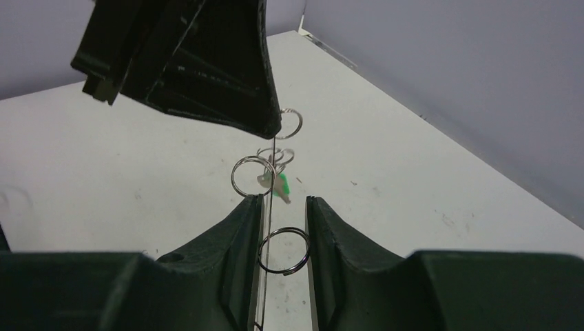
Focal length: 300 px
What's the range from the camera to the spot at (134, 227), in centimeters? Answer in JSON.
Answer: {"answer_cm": 37.4}
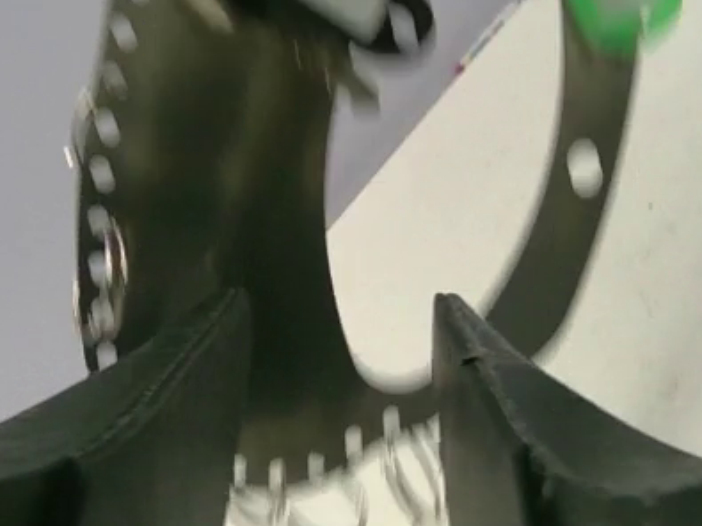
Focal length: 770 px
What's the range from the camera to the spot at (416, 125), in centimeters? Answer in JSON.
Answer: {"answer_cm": 87.5}
